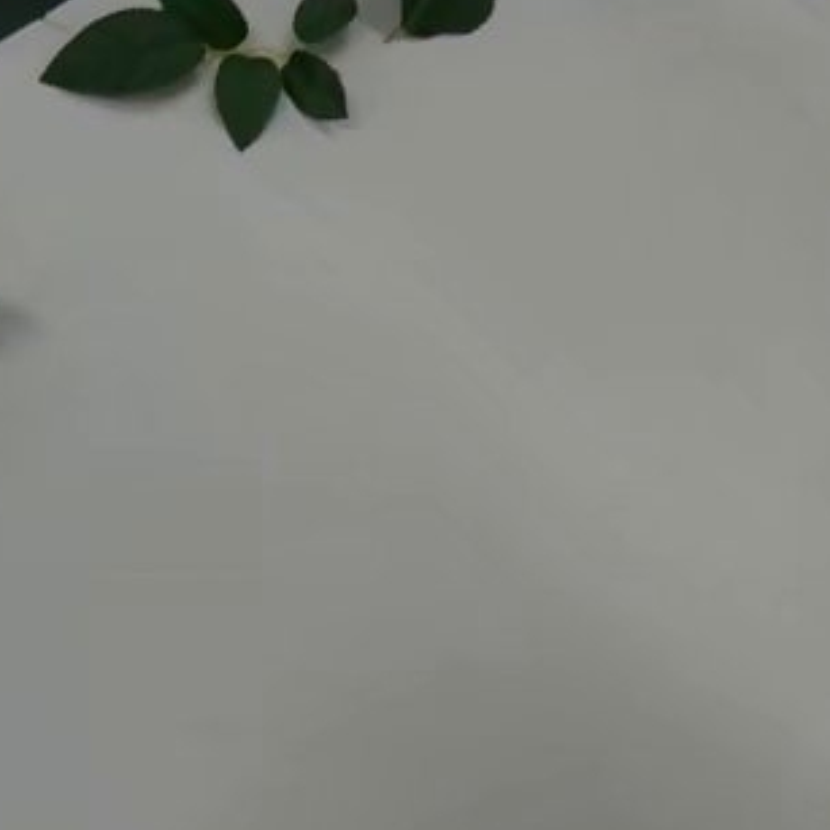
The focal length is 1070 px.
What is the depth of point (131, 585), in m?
0.409
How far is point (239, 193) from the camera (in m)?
0.503
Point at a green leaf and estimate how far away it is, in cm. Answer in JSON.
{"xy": [139, 50], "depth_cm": 50.7}
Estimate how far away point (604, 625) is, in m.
0.468
